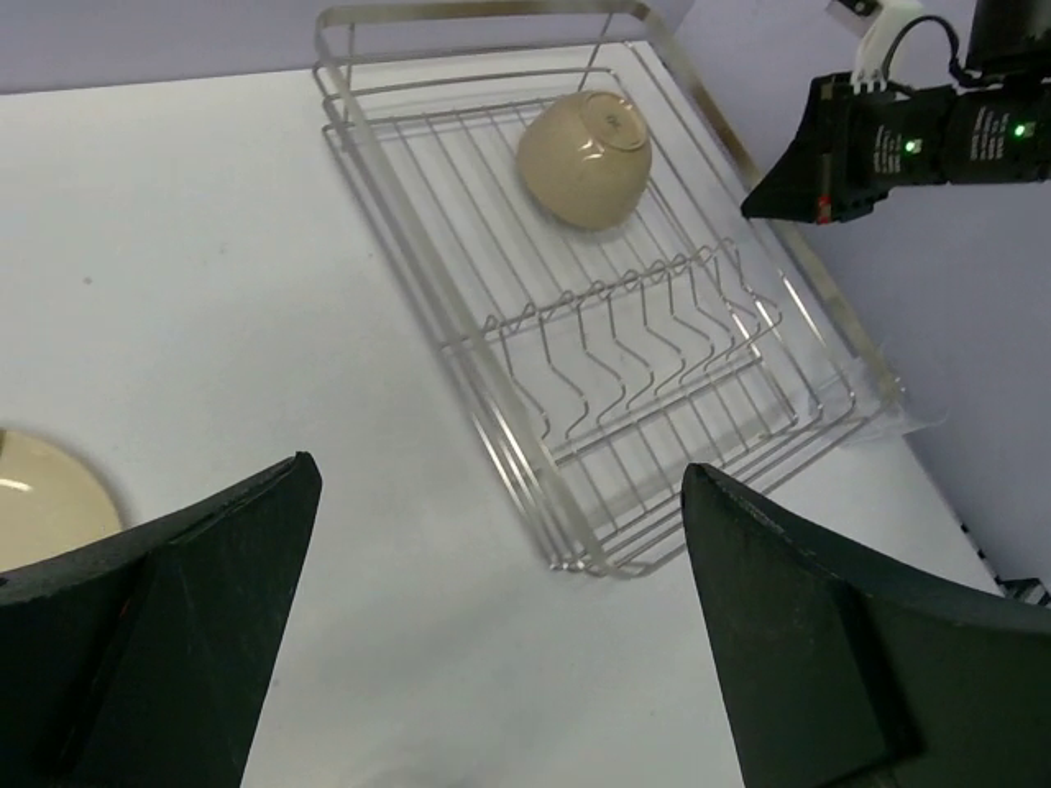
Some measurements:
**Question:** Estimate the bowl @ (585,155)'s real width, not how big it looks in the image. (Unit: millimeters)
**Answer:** Looks like 108 millimeters.

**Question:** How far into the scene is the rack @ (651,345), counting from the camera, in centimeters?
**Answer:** Roughly 55.7 centimeters from the viewpoint.

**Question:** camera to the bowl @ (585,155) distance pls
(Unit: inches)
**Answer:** I'd say 19.7 inches.

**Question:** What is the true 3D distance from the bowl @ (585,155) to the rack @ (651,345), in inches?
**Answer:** Roughly 6.6 inches.

